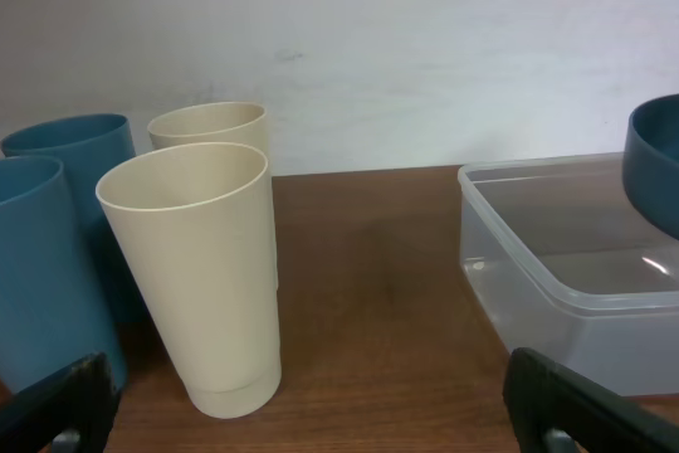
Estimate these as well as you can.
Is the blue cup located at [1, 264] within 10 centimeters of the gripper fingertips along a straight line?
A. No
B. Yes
A
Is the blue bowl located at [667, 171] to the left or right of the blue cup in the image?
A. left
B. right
B
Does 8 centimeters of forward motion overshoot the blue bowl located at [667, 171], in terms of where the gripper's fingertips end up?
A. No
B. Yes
A
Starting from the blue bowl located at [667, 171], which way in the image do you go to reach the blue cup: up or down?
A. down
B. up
A
